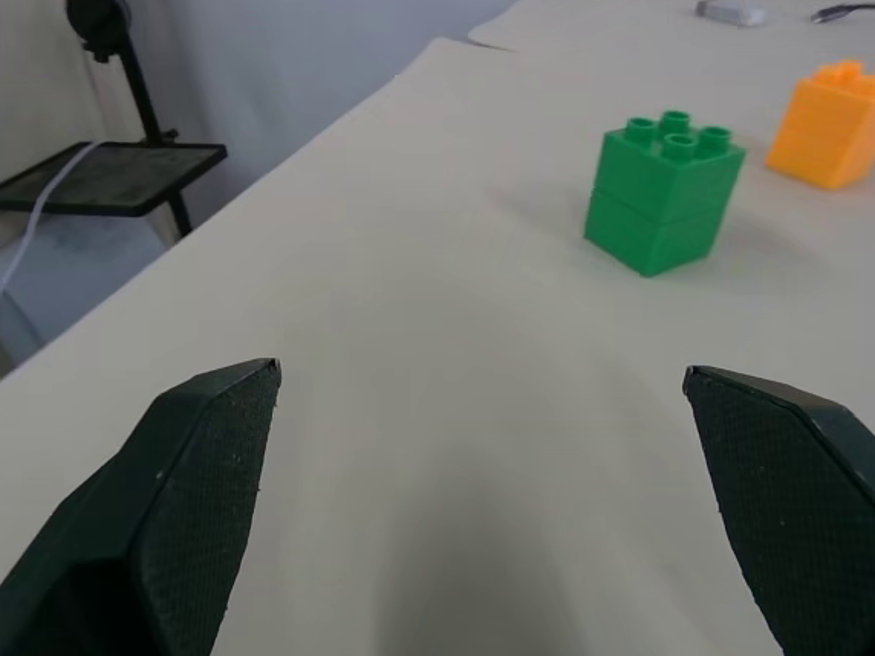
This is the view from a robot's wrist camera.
To bring the green cube at (669, 168) into the middle of the view after focusing on the orange block at (843, 113), should I tell the operator to pan left or right?
Left.
In normalised coordinates running from -1 at the left edge to +1 at the right edge, is the green cube at (669, 168)'s horizontal coordinate negative or positive?
Positive.
